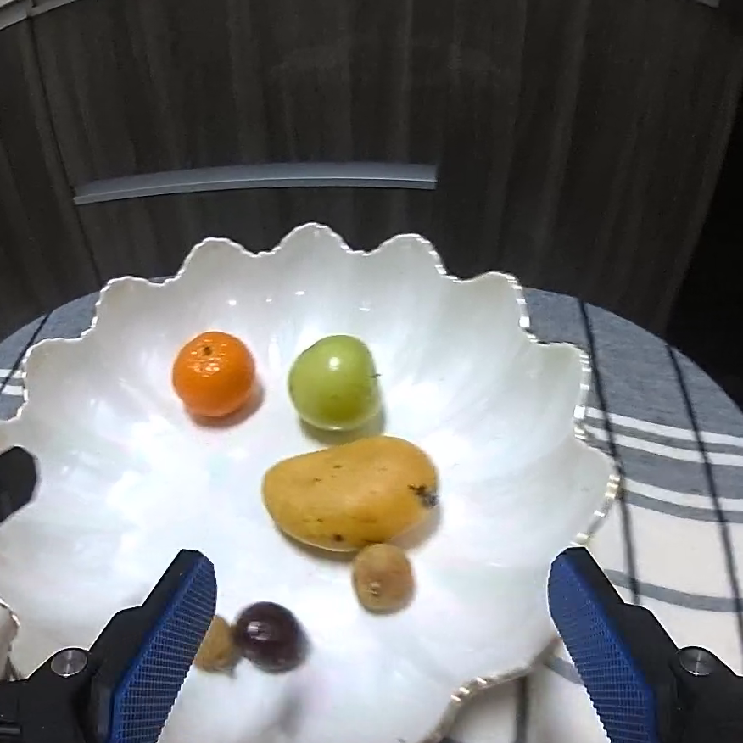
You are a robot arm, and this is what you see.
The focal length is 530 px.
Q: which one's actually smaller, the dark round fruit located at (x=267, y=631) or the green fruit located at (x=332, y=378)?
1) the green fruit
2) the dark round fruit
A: 2)
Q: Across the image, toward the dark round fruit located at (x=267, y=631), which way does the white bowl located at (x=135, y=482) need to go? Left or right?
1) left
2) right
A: 2)
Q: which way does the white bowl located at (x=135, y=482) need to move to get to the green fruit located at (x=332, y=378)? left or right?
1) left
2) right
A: 2)
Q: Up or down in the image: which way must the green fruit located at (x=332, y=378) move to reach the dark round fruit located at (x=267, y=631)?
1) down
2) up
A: 1)
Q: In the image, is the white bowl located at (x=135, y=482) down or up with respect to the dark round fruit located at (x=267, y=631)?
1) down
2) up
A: 2)
